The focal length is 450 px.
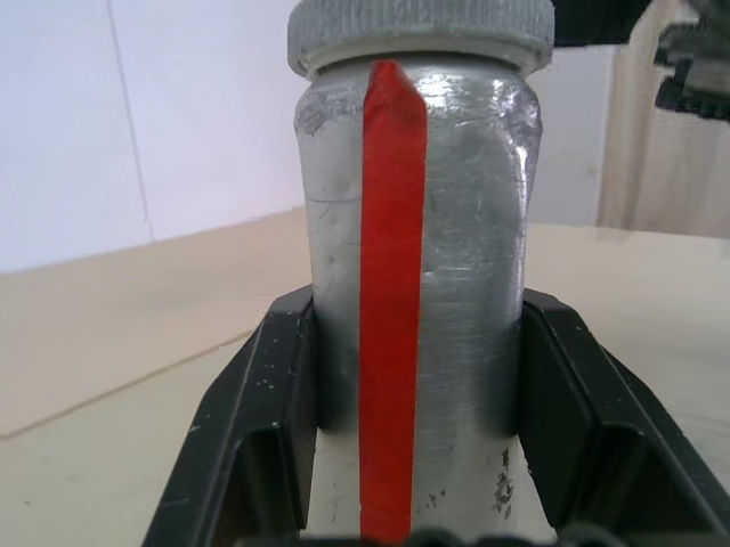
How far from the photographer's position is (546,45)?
0.229ft

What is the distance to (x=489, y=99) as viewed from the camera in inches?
2.61

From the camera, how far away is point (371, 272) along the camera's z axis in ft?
0.22

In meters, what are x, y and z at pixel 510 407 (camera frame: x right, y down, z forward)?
(0.026, 0.024, 0.081)

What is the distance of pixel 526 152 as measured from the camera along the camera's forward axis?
2.82 inches

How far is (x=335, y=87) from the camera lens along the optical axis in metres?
0.07

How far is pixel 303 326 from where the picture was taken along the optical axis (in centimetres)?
7.7

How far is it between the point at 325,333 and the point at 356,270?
0.01 metres

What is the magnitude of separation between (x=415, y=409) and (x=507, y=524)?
3.6 centimetres

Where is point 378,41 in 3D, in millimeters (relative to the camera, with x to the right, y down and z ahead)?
(1, -34, 65)

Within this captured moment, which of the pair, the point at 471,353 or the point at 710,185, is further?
the point at 710,185

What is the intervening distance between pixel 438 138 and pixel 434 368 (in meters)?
0.04

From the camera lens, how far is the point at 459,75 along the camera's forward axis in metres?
0.07

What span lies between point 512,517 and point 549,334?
0.139 feet

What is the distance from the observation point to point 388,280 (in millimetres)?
68

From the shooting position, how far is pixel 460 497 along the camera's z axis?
3.14 inches

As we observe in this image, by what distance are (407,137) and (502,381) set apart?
45 mm

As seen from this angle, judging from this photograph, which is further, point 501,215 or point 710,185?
point 710,185

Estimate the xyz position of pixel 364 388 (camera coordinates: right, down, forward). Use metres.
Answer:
(-0.001, 0.018, 0.072)
